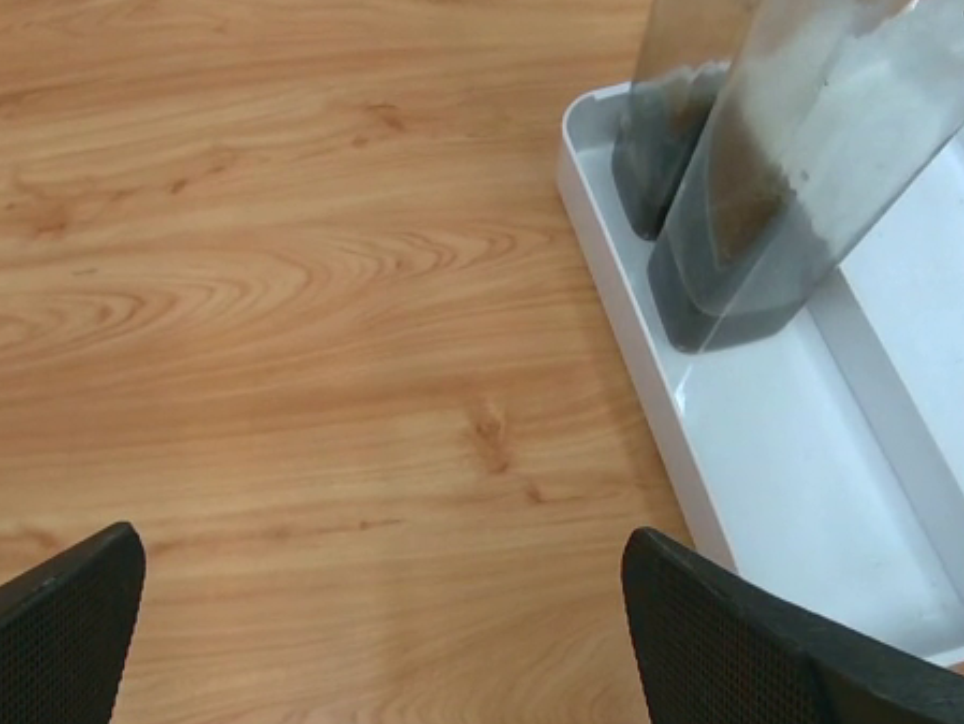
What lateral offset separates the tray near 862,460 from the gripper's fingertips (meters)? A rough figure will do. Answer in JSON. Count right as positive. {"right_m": 0.20}
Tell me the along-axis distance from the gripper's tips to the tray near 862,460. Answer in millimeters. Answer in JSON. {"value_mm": 144}
